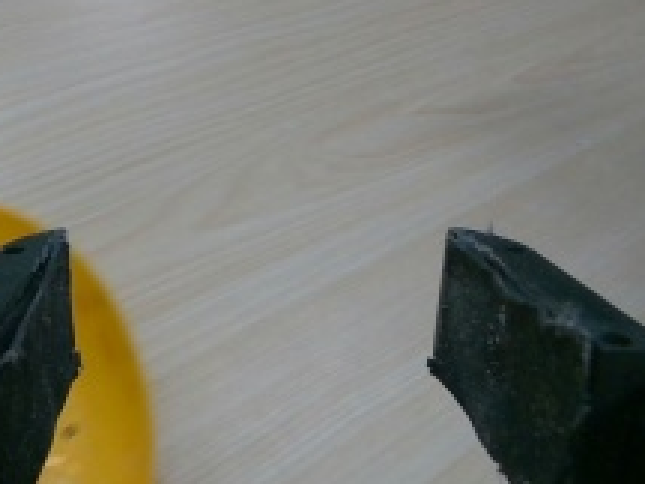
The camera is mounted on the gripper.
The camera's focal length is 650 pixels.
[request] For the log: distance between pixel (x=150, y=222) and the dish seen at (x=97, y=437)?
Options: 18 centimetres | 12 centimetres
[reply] 12 centimetres
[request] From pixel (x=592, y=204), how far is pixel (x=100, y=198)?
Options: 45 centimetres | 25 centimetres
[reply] 25 centimetres
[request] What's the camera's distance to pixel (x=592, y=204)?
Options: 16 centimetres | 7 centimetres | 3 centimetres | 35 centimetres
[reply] 35 centimetres
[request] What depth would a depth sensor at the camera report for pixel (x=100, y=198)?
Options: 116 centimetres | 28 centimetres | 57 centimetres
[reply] 28 centimetres
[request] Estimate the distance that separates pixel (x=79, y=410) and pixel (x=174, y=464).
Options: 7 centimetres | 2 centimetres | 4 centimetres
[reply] 4 centimetres
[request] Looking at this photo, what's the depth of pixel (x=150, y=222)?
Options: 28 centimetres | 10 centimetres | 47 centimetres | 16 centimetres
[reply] 28 centimetres
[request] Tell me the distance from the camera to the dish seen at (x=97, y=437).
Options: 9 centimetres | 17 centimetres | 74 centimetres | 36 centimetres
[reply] 17 centimetres
